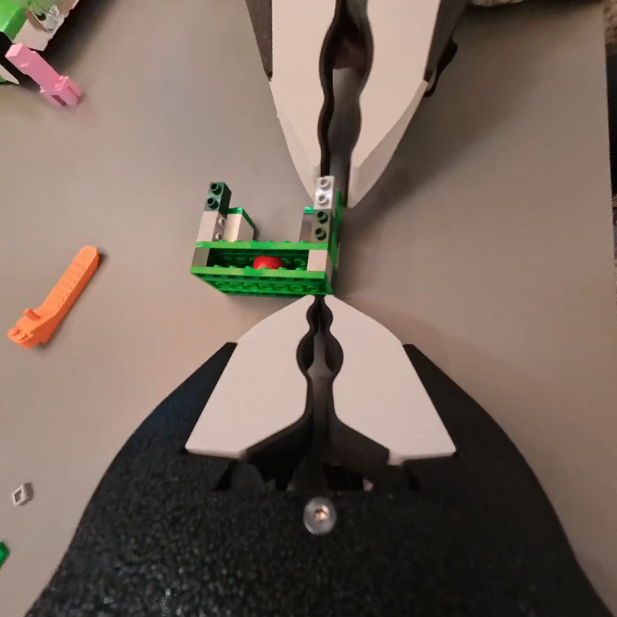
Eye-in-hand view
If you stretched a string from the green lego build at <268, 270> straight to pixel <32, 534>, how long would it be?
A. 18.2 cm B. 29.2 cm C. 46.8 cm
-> A.
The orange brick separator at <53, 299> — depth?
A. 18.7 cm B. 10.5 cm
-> A.
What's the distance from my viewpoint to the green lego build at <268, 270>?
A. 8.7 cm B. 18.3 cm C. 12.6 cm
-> C.
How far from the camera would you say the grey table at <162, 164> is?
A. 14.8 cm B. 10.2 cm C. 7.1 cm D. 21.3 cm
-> D.
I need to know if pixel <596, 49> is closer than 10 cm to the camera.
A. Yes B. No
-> B.
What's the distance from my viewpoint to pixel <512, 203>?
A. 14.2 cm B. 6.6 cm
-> A.
